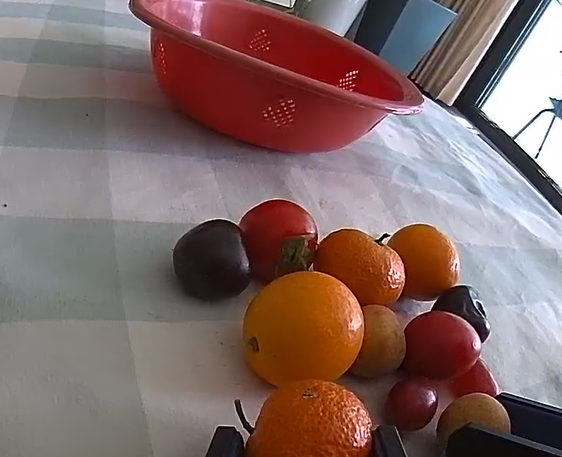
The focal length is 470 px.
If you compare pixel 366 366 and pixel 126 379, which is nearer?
pixel 126 379

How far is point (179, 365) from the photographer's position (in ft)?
0.484

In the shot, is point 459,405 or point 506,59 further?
point 506,59

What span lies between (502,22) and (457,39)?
28.7 centimetres

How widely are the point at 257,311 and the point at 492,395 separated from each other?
10.4 cm

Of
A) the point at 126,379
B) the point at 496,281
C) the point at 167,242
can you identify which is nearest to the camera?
the point at 126,379

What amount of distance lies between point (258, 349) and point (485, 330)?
0.111 meters

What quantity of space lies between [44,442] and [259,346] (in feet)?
0.240

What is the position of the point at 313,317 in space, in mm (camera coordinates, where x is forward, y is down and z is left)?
(144, 27, -10)

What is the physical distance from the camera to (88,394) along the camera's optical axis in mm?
126

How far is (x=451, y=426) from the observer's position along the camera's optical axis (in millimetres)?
146

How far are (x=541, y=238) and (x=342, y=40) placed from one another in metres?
0.236

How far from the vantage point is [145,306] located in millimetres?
161

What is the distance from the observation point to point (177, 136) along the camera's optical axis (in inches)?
10.29

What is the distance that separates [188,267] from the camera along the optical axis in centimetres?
16.6

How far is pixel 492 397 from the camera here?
153mm

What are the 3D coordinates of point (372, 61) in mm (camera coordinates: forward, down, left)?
(346, -133, -69)

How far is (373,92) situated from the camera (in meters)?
0.335

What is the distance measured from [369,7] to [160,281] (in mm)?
2404

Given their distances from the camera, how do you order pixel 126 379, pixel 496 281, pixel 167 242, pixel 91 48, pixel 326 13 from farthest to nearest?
pixel 326 13, pixel 91 48, pixel 496 281, pixel 167 242, pixel 126 379

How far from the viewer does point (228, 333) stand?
16.6 centimetres

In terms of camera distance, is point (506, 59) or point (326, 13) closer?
point (326, 13)

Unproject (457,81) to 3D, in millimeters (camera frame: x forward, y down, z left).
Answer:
(2510, -895, -997)
